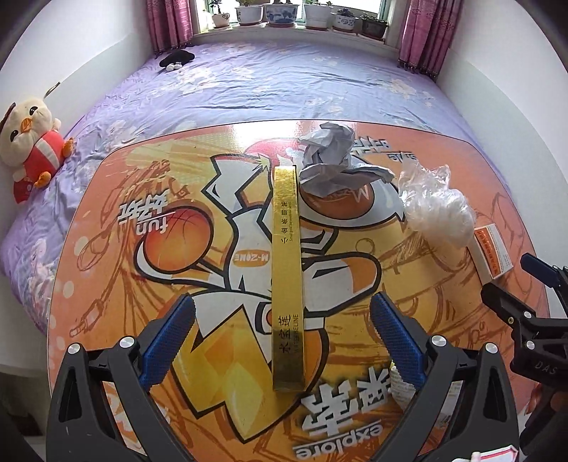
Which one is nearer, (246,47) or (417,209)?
(417,209)

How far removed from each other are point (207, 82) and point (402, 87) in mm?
1002

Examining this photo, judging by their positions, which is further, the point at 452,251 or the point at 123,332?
the point at 452,251

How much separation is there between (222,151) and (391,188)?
0.163 meters

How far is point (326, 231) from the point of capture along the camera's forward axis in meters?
0.152

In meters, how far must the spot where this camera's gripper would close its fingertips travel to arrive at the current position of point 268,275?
0.014

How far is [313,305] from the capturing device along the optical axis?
126 mm

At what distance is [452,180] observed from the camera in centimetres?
18.7

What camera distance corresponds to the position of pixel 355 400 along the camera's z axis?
9.6 centimetres

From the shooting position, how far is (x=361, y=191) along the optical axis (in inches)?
6.75

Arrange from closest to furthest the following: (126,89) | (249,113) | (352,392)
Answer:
(352,392)
(249,113)
(126,89)

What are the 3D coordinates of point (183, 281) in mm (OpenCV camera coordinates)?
(-66, 31, 132)

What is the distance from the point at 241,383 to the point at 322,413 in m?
0.051

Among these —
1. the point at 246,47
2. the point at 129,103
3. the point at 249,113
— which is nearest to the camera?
the point at 249,113

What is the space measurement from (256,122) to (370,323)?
22.7 centimetres

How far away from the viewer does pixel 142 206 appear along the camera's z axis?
0.538ft

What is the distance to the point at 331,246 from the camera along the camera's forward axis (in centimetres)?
14.6

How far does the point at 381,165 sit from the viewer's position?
7.50 inches

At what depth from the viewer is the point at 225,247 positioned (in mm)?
145

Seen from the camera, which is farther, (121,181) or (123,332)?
(121,181)

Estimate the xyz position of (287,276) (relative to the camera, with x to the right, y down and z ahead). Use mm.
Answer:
(3, 24, 122)

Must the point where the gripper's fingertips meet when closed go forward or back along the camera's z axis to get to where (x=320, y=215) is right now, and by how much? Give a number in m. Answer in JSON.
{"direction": "forward", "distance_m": 0.028}

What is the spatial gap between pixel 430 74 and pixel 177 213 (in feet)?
5.669

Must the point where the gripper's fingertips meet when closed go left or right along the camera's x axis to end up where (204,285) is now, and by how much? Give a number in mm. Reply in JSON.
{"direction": "left", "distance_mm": 50}

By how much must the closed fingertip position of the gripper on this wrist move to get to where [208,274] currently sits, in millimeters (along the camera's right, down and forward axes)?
(-49, -9, 5)

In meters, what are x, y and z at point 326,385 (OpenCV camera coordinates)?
(0.025, 0.086, 0.102)

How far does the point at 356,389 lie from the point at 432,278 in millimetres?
95
